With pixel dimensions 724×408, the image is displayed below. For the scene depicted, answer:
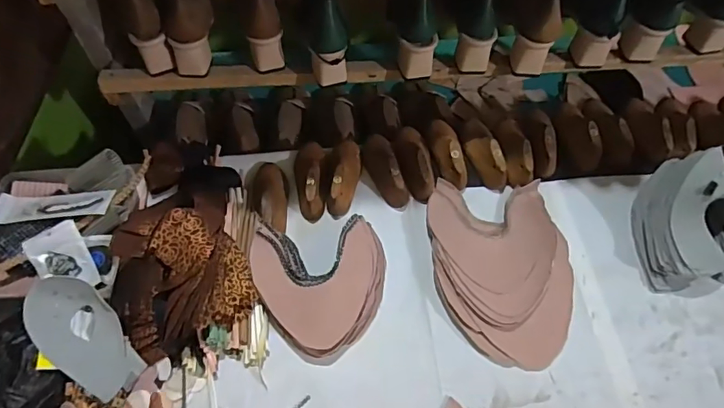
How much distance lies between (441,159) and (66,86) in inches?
31.80

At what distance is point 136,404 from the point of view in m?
0.594

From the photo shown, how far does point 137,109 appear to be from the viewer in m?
0.909

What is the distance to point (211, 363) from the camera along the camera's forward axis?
24.89 inches

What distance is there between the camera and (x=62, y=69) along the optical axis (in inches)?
38.51

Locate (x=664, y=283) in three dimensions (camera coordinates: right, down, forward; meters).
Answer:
(0.423, 0.110, 0.702)

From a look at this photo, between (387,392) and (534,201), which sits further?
(534,201)

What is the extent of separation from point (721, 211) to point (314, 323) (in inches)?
23.07

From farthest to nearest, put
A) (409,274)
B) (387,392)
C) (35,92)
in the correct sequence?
1. (35,92)
2. (409,274)
3. (387,392)

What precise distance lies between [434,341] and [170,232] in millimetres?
386

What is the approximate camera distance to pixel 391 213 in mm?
767

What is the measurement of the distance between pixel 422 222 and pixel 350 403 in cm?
28.0

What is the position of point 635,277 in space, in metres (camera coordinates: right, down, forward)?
(0.390, 0.104, 0.713)

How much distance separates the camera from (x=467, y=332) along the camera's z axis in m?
0.653

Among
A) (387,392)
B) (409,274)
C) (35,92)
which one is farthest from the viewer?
(35,92)

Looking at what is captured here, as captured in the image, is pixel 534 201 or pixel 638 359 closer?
pixel 638 359

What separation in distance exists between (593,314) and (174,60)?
0.711 metres

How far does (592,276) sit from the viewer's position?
714 mm

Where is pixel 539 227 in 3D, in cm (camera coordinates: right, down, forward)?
(25.7, 3.3, 71.6)

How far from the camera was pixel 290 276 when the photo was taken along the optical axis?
0.657 metres

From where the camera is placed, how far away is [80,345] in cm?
59.8

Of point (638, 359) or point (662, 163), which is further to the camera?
point (662, 163)

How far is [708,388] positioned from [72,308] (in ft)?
2.682
